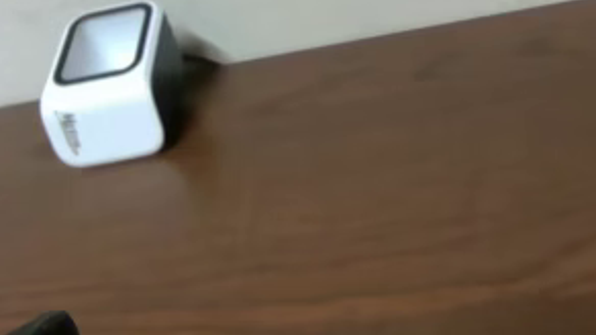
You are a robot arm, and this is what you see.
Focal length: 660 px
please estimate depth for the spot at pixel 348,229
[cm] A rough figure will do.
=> 38
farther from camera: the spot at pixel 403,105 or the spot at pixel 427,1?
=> spot at pixel 427,1
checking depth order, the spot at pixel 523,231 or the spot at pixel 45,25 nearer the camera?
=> spot at pixel 523,231
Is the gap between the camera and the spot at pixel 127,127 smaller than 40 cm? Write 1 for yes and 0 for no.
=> 0
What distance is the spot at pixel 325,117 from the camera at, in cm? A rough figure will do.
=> 50
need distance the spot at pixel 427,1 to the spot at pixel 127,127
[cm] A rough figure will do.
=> 28
